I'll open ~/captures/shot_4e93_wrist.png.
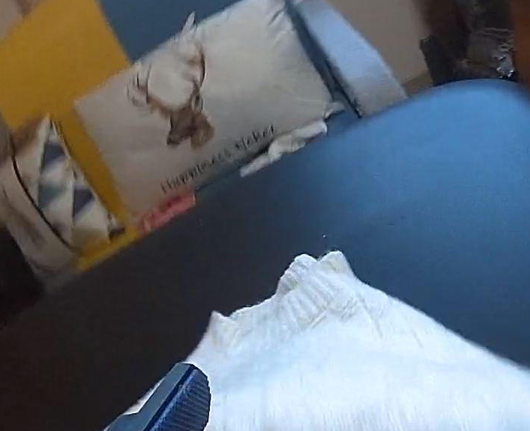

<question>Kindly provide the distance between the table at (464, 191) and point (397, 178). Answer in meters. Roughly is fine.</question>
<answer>It comes to 0.07 meters.</answer>
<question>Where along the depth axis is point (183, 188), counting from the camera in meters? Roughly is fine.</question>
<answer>Estimated at 0.99 meters.</answer>
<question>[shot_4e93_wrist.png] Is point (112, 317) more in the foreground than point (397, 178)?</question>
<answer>No</answer>
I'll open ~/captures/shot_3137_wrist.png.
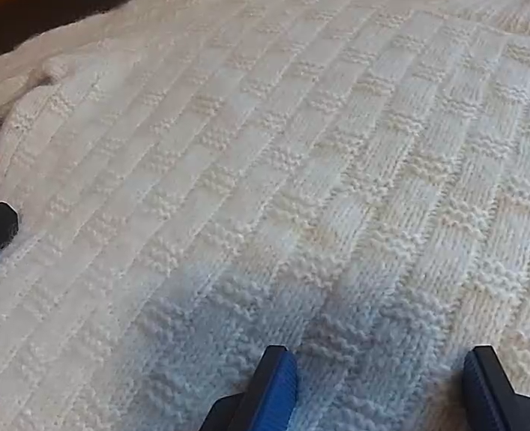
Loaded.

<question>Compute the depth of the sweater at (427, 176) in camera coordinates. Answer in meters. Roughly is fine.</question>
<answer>Looks like 0.15 meters.</answer>
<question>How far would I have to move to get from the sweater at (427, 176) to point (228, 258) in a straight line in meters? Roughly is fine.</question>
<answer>Roughly 0.07 meters.</answer>
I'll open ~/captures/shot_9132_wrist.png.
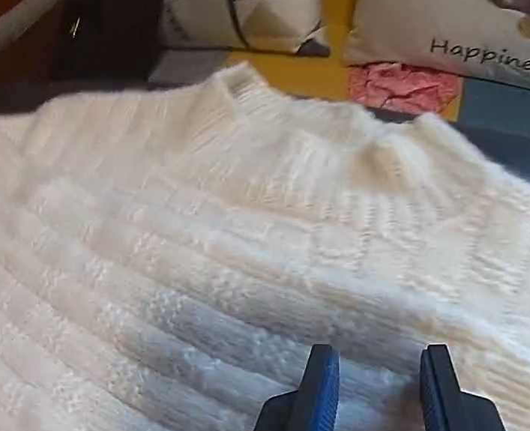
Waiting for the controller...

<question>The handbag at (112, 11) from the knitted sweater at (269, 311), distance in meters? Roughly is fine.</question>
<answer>It comes to 0.62 meters.</answer>
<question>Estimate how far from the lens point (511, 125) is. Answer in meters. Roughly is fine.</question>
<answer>The depth is 0.49 meters.</answer>
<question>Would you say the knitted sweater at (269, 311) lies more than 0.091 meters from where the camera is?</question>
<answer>Yes</answer>
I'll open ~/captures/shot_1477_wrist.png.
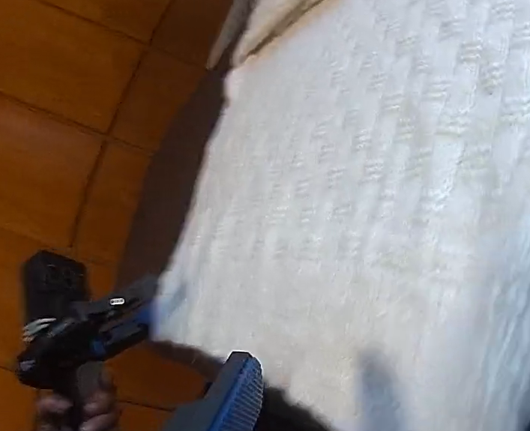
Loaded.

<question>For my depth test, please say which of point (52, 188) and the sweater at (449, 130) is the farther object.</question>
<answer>Point (52, 188), I'd say.</answer>
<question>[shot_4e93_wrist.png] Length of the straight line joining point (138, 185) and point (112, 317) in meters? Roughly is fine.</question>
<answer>My estimate is 0.51 meters.</answer>
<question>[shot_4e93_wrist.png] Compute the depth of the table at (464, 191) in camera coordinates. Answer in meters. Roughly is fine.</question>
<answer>The depth is 0.36 meters.</answer>
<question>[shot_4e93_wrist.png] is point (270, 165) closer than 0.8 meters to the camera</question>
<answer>Yes</answer>
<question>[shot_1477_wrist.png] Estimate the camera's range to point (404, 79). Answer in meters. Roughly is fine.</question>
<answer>I'd estimate 0.22 meters.</answer>
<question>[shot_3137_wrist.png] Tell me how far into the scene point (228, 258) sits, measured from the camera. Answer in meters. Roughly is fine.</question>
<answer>About 0.14 meters from the camera.</answer>
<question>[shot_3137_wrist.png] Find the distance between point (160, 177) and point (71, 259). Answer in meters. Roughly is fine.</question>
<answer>They're about 0.05 meters apart.</answer>
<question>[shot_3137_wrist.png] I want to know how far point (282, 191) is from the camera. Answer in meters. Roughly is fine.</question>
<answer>Approximately 0.16 meters.</answer>
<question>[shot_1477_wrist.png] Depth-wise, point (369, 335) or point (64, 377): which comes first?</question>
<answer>Pretty sure it's point (369, 335).</answer>
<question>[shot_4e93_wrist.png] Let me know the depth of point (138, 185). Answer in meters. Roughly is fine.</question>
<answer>0.99 meters or so.</answer>
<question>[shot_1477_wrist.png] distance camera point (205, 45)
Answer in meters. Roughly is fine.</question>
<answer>1.67 meters or so.</answer>
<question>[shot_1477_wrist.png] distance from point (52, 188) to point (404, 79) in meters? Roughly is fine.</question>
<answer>That's roughly 1.34 meters.</answer>
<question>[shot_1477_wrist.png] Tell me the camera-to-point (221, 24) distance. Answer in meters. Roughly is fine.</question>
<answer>About 1.72 meters from the camera.</answer>
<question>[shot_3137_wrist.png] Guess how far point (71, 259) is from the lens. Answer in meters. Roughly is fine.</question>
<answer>0.16 meters or so.</answer>
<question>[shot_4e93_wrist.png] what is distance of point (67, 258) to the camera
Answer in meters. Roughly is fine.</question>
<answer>About 1.08 meters from the camera.</answer>
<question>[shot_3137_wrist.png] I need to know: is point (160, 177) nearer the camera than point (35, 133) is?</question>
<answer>Yes</answer>
